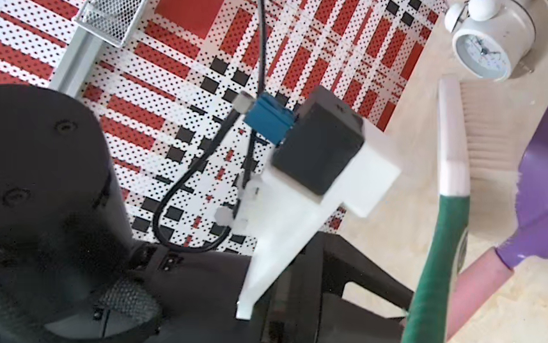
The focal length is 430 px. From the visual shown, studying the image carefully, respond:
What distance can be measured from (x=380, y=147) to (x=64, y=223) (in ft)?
0.352

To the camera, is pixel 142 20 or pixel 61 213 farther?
pixel 142 20

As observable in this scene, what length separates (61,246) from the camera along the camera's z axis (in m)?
0.166

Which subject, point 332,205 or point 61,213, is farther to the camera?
point 332,205

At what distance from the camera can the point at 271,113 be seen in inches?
6.99

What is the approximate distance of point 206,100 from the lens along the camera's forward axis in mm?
709

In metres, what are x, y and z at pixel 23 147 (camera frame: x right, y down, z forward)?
(-0.074, -0.008, 0.168)

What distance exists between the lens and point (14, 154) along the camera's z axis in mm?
166

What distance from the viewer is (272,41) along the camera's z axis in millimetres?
705

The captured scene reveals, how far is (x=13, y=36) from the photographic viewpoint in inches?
25.91

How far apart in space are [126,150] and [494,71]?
523 millimetres

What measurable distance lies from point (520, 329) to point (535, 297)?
28mm

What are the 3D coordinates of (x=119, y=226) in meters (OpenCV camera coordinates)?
(-0.053, 0.019, 0.187)

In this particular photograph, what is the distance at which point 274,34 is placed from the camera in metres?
0.702

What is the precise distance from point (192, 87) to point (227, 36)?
8.9 centimetres

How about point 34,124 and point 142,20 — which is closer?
point 34,124

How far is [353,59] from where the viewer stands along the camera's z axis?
73.1 cm

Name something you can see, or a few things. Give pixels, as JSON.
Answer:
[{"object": "brush", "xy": [433, 260]}]
